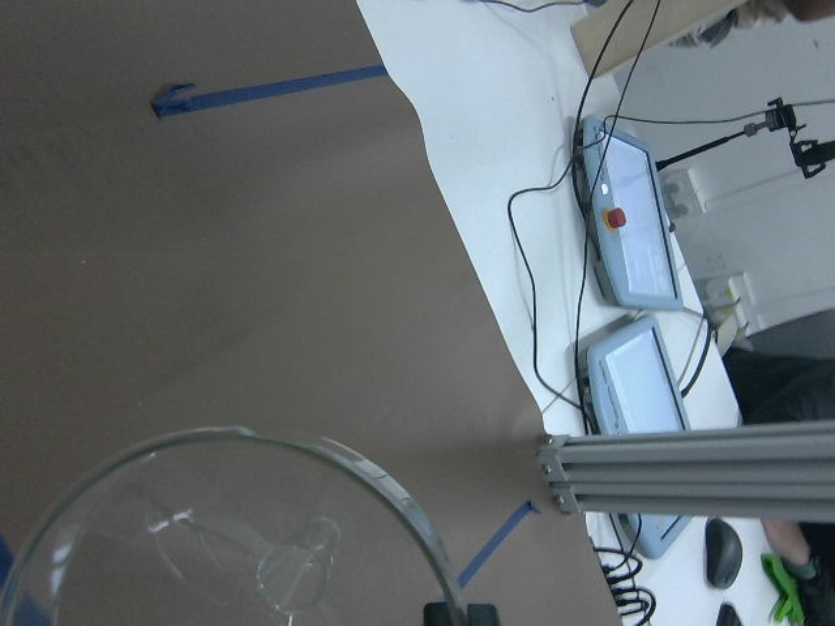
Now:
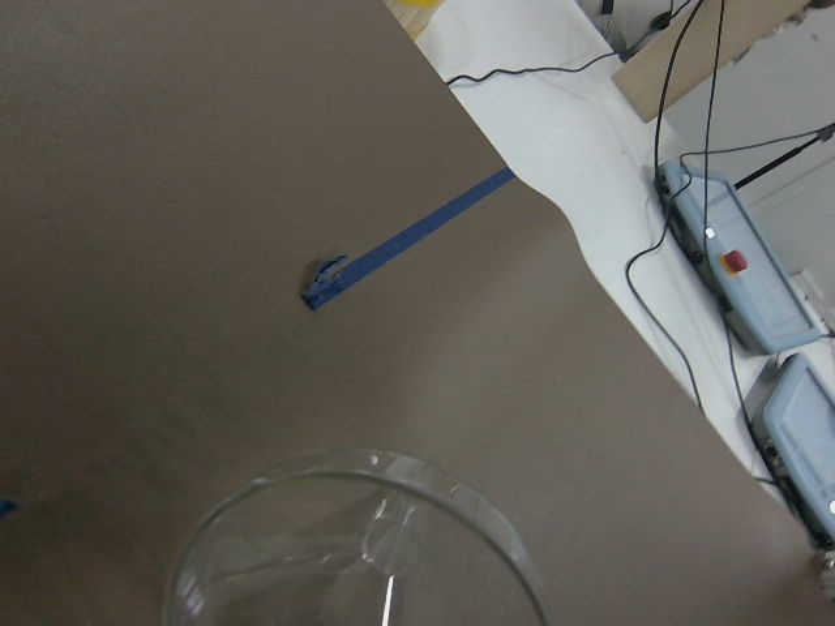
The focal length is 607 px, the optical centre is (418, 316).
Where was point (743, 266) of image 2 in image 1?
[620, 223]
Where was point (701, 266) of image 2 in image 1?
[588, 216]
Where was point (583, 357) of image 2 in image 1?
[392, 228]
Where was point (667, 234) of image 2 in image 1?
[566, 180]
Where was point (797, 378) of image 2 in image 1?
[638, 331]
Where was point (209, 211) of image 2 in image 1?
[91, 21]
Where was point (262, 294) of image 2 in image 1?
[117, 92]
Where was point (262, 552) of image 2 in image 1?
[65, 255]
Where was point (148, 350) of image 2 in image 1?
[14, 102]
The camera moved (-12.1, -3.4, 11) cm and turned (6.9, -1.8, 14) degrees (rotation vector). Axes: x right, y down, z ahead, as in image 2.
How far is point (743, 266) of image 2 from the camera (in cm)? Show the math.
In image 1: (620, 223)
Lens distortion: small
Without the rotation = (620, 223) rotated by (-6.9, 1.8, -14) degrees = (618, 248)
Disparity in x = 618 - 743 = -125 px
Pixels from centre = 618 - 418 = 200 px
Depth = (focal length * move right - pixels from centre * move ahead) / disparity = (607 * (-12.1) - 200 * 11) / (-125) = (-7344.7 - 2200) / (-125) = -9544.7 / (-125) = 76.4 cm
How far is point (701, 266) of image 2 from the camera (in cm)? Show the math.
In image 1: (588, 216)
Lens distortion: small
Without the rotation = (588, 216) rotated by (-6.9, 1.8, -14) degrees = (585, 249)
Disparity in x = 585 - 701 = -116 px
Pixels from centre = 585 - 418 = 167 px
Depth = (focal length * move right - pixels from centre * move ahead) / disparity = (607 * (-12.1) - 167 * 11) / (-116) = (-7344.7 - 1837) / (-116) = -9181.7 / (-116) = 79.2 cm
